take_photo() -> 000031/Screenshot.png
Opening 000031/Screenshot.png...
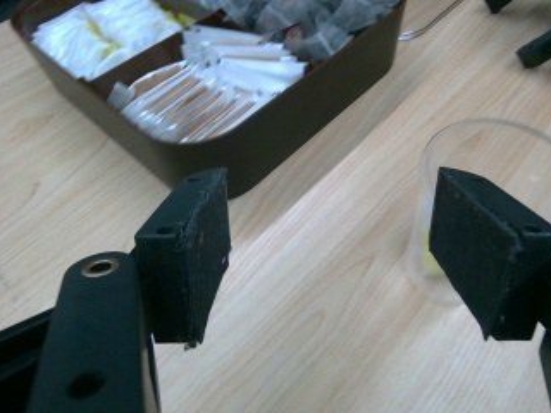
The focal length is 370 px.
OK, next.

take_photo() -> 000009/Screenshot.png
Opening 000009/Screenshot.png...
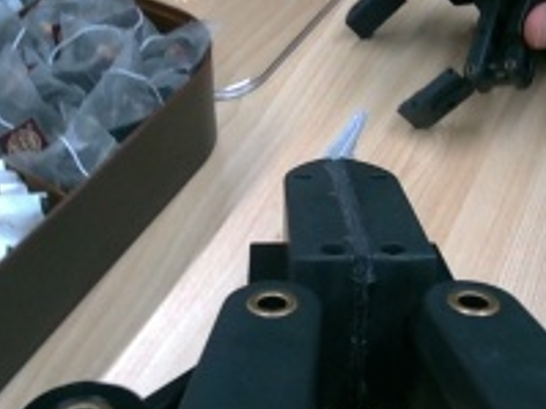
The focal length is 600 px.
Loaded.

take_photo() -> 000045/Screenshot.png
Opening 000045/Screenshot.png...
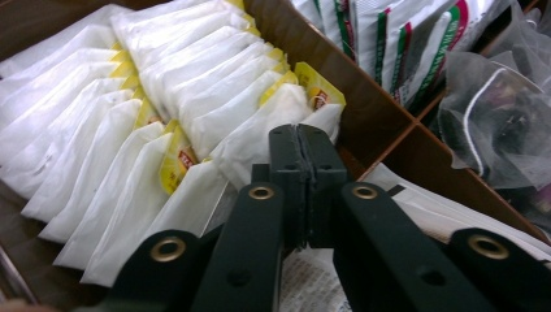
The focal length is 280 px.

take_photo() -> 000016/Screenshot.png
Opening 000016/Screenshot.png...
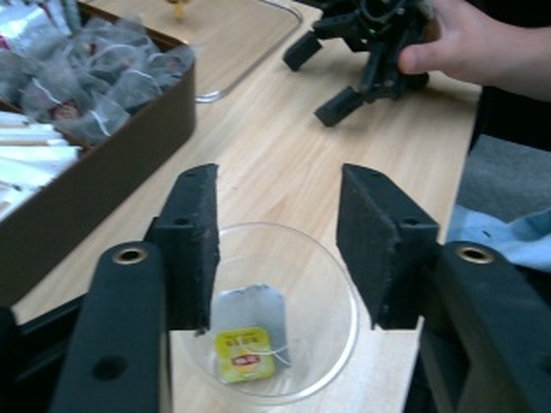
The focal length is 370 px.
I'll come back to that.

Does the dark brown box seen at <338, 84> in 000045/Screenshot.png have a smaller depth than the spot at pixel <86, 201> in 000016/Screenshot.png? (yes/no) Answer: yes
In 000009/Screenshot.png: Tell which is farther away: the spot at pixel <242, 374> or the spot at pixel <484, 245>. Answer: the spot at pixel <484, 245>
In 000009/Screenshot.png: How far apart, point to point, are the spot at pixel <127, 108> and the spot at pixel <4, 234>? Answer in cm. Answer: about 7.8cm
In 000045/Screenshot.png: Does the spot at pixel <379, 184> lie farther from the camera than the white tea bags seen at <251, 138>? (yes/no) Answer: no
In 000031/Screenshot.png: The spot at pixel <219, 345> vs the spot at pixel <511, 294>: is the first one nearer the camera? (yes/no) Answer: no
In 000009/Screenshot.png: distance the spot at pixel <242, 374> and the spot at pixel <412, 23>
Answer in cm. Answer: about 41.3cm
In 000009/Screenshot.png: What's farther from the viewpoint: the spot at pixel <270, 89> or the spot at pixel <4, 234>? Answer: the spot at pixel <270, 89>
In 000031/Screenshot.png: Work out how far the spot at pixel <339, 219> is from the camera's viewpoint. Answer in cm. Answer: about 25.6cm
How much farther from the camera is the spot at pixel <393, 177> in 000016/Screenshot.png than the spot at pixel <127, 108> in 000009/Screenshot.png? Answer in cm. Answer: 5.0cm
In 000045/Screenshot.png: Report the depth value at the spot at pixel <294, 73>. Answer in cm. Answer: about 14.0cm
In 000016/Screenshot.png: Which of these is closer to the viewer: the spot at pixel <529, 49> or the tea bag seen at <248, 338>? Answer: the tea bag seen at <248, 338>
